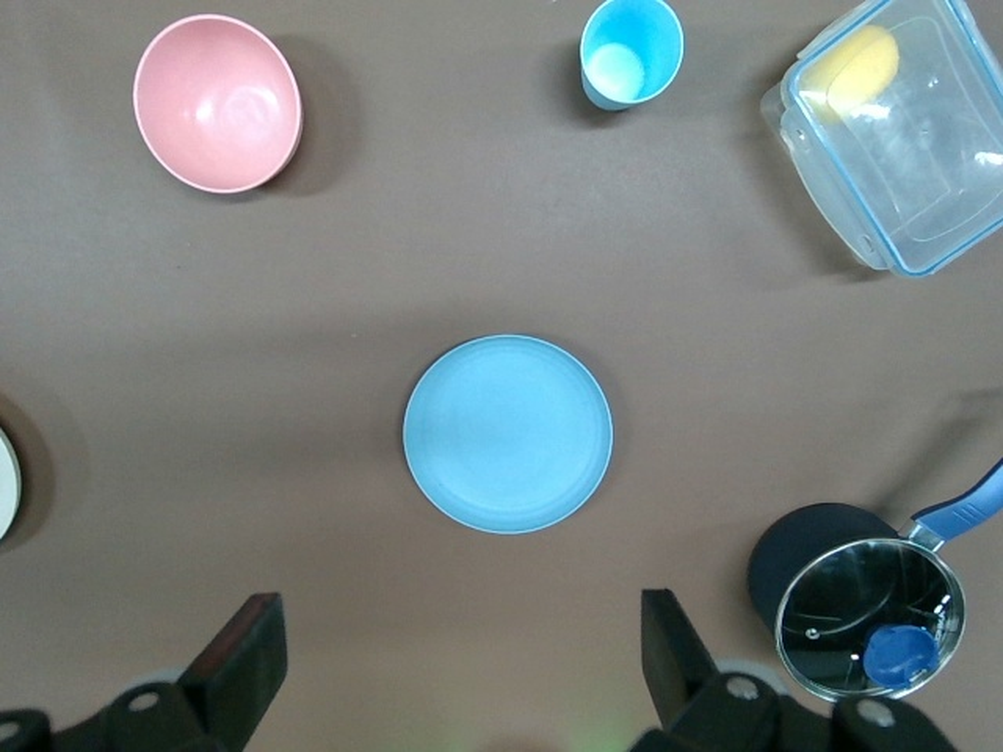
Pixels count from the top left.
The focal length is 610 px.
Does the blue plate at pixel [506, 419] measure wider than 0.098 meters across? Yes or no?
Yes.
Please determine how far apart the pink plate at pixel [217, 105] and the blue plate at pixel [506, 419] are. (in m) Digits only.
0.393
